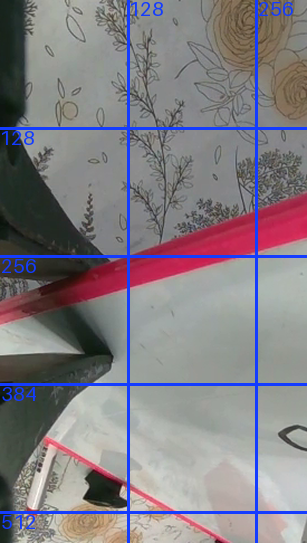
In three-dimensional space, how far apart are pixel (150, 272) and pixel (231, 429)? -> That's roughly 0.082 m.
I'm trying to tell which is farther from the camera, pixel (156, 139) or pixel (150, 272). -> Pixel (156, 139), by depth.
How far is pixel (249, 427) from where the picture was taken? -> Somewhere near 0.151 m.
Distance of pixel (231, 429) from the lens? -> Roughly 0.158 m from the viewpoint.
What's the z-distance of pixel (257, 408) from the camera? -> I'd estimate 0.137 m.
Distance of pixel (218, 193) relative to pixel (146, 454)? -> About 0.139 m apart.
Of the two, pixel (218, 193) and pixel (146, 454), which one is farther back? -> The farther one is pixel (218, 193).
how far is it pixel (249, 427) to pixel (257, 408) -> Just about 0.017 m.
